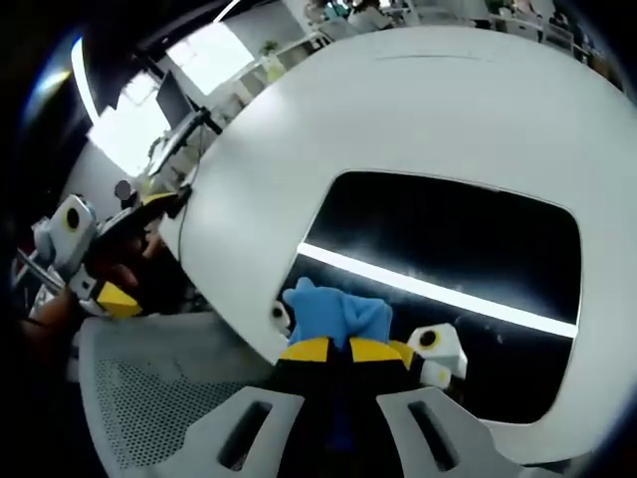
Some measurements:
Can you tell if the surface at x=475, y=281 is closer to the camera than the surface at x=211, y=263? Answer yes or no. yes
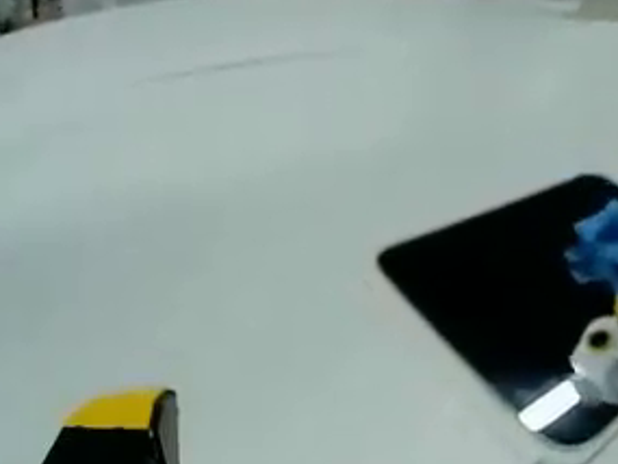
Can you tell if the surface at x=439, y=129 is closer to the camera than the surface at x=493, y=400? Answer yes or no. no
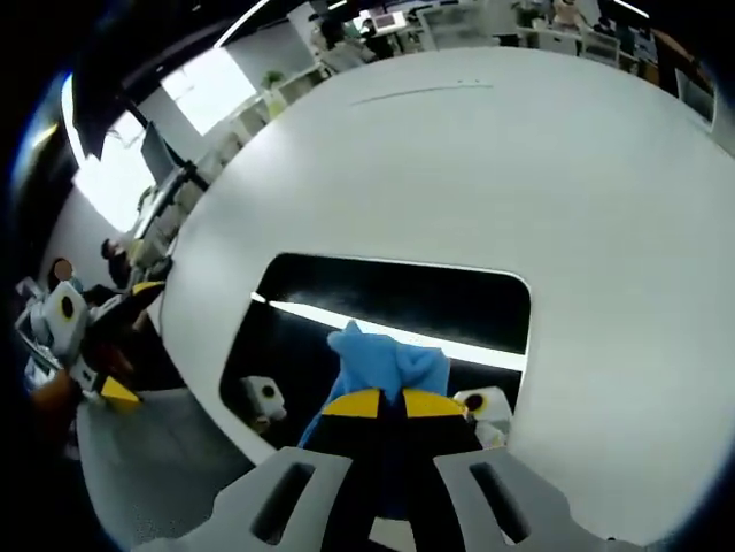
Can you tell if the surface at x=577, y=223 is closer to the camera than the surface at x=402, y=204? Answer yes or no. yes
